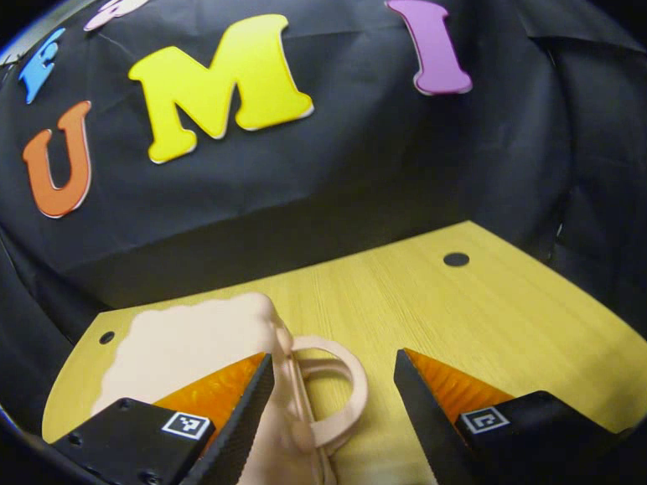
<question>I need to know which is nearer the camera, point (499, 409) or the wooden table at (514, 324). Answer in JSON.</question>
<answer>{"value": "point (499, 409)"}</answer>
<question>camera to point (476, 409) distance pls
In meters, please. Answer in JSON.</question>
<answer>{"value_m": 0.070}</answer>
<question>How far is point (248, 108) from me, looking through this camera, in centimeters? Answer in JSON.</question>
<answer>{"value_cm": 37.7}</answer>
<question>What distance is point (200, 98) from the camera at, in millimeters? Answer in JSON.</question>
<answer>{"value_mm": 356}</answer>
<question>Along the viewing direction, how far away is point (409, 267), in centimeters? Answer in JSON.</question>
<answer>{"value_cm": 45.6}</answer>
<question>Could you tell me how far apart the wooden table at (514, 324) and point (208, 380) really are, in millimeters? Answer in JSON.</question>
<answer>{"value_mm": 356}</answer>
